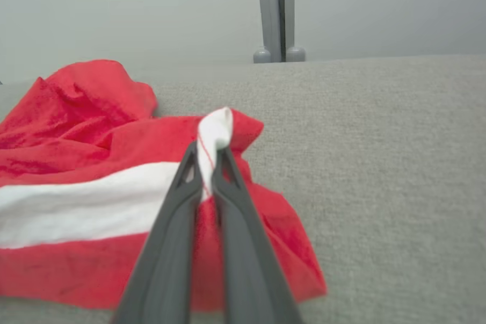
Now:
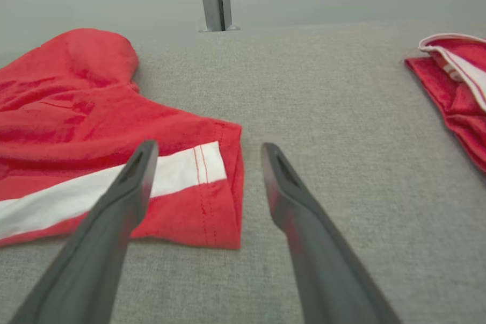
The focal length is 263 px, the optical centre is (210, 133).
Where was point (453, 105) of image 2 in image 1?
out of view
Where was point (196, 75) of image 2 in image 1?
[272, 133]
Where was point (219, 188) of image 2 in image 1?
out of view
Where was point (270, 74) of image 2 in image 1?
[388, 139]
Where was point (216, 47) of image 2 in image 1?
[294, 86]
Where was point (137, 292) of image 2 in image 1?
out of view
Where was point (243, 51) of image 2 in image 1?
[333, 95]
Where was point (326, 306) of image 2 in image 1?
on the gripper
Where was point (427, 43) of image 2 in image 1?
out of view
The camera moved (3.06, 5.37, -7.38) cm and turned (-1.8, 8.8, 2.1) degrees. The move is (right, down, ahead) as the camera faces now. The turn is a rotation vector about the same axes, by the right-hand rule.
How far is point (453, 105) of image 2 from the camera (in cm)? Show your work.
In image 1: out of view, so can't triangulate
Estimated depth ≈ 18.7 cm
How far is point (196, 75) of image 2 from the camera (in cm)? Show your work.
In image 1: (272, 133)
Lens distortion: small
Without the rotation = (272, 133) rotated by (1.8, -8.8, -2.1) degrees = (230, 123)
Disparity in y = 123 - 75 = 48 px
Pixels from centre = 123 - 133 = -10 px
Depth = (focal length · move down - pixels from centre · move ahead) / disparity = (263 · 5.37 - (-10) · (-7.38)) / 48 = (1412.31 - 73.8) / 48 = 1338.51 / 48 = 27.9 cm
